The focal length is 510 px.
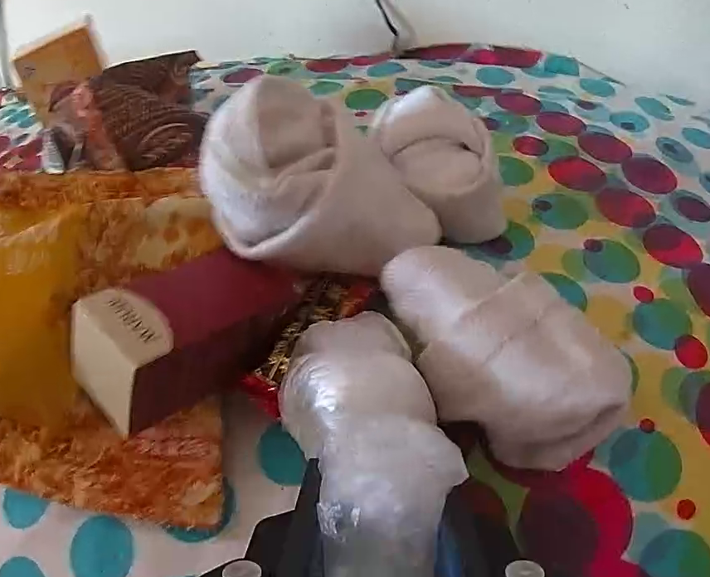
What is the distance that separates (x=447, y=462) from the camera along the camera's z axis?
10.1 centimetres

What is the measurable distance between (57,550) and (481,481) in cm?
13.7

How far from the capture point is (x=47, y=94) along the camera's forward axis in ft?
0.838

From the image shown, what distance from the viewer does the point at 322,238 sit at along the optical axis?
147 millimetres

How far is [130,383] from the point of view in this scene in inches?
4.40

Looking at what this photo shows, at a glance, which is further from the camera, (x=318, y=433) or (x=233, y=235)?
(x=233, y=235)

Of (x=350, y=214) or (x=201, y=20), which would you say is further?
(x=201, y=20)

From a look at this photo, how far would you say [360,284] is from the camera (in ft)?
0.543

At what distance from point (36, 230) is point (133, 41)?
1.017ft

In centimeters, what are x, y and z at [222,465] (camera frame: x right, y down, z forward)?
(-4.1, 5.3, 14.6)

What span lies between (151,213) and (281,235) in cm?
5.6

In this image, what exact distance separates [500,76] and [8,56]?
1.534ft

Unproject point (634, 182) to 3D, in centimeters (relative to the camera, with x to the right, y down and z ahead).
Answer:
(13.5, -5.5, 22.0)

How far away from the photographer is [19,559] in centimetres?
12.6

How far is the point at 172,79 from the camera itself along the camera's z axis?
24.9 centimetres

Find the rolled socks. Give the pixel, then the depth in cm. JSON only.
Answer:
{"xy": [314, 173], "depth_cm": 14.0}

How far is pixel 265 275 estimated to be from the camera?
153 millimetres

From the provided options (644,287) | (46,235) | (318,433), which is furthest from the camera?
(644,287)
